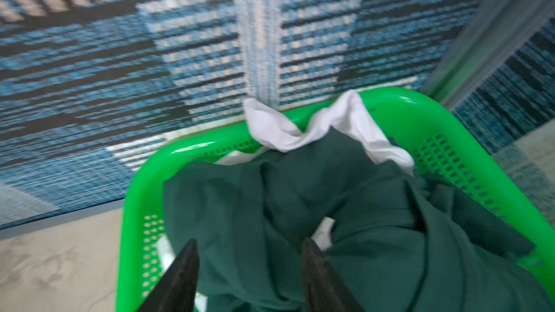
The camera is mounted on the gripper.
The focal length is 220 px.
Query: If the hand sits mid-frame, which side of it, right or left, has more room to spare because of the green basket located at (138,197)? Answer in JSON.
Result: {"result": "right"}
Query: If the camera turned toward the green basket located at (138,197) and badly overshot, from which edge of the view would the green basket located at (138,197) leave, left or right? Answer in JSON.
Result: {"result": "right"}
